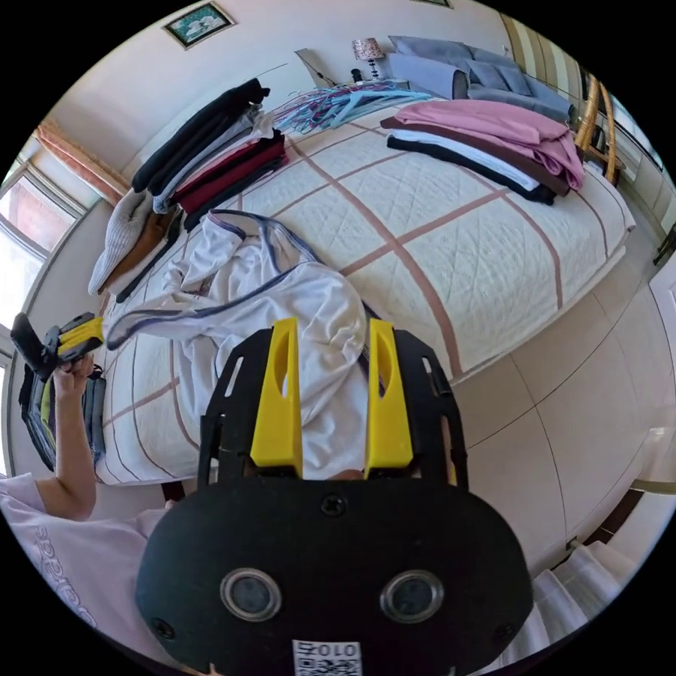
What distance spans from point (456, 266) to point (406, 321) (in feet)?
0.272

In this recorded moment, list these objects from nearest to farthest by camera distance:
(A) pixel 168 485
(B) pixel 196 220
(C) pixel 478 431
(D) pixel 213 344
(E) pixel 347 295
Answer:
(E) pixel 347 295, (D) pixel 213 344, (B) pixel 196 220, (C) pixel 478 431, (A) pixel 168 485

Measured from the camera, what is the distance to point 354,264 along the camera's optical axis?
0.754 feet

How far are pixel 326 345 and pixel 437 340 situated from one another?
11.3 centimetres

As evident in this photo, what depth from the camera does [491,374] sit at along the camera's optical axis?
2.057 feet

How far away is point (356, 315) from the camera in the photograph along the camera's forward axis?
0.617ft

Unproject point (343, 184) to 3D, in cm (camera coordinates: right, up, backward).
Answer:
(1.0, 24.9, -29.4)

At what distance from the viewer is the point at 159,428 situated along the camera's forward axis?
26.0cm

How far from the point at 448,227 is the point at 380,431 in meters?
0.244

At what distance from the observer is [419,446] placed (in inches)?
2.39

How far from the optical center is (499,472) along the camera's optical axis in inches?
19.98

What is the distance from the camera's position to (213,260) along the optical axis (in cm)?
29.3

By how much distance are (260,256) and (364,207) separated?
15.6 cm

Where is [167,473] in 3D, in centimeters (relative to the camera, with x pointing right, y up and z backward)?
(-35.8, -27.6, -29.5)

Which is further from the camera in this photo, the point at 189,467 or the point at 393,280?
the point at 189,467

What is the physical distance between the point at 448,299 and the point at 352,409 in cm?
14.5

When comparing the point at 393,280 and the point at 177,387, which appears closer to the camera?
the point at 393,280

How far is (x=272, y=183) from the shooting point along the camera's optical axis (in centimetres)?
38.1

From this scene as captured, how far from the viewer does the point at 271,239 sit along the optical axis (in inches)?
10.48

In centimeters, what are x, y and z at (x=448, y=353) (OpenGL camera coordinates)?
(11.8, -1.6, -20.9)

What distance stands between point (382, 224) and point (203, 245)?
0.920 feet

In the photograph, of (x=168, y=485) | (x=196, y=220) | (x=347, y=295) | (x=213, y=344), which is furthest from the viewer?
(x=168, y=485)

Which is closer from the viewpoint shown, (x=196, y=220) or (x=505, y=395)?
(x=196, y=220)
